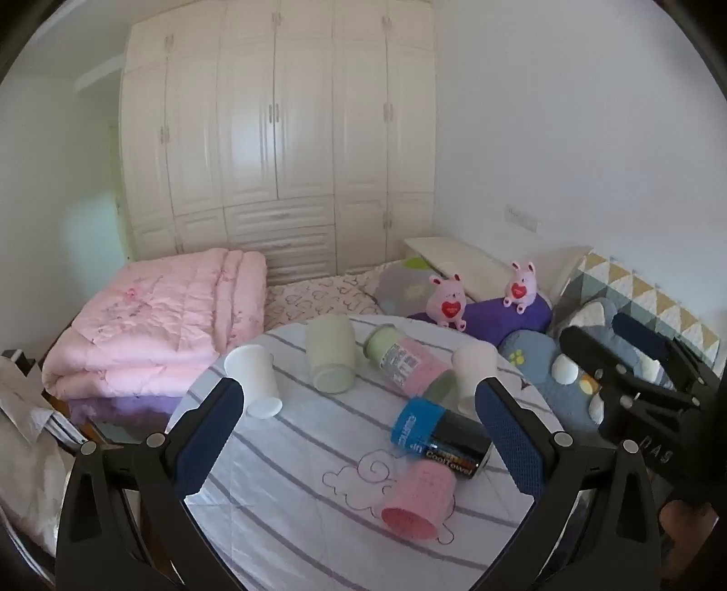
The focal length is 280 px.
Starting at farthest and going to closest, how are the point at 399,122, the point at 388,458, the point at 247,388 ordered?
the point at 399,122
the point at 247,388
the point at 388,458

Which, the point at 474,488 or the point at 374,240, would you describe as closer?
the point at 474,488

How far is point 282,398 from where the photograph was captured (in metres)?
0.37

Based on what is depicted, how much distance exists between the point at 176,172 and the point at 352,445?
2.04 meters

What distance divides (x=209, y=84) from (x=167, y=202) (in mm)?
894

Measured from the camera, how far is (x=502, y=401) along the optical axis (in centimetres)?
8.6

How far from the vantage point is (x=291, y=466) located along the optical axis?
0.913 ft

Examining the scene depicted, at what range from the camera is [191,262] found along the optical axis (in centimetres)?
129.1

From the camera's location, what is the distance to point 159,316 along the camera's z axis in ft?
2.77

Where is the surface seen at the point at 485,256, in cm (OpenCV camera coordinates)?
(78.0, -25.8, 157.2)

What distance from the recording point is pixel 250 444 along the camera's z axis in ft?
0.98

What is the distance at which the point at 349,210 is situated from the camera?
6.511 ft

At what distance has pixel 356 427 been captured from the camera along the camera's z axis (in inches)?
13.07

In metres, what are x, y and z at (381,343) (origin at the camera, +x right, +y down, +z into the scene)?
(0.034, 0.064, 0.396)

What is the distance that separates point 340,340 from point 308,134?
68.88 inches

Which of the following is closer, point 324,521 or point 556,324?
point 324,521

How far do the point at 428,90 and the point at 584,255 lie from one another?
1.69 m

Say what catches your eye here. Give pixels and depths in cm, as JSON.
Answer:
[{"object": "pink cup", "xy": [420, 505], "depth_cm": 19.1}, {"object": "pale green cup", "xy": [330, 359], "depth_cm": 36.7}, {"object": "striped cloth", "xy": [291, 509], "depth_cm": 22.7}, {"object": "black-and-blue can", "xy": [443, 441], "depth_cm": 25.3}, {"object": "pink-and-green canister", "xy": [409, 364], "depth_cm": 35.5}, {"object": "white wardrobe", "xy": [277, 137], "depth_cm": 161.2}]
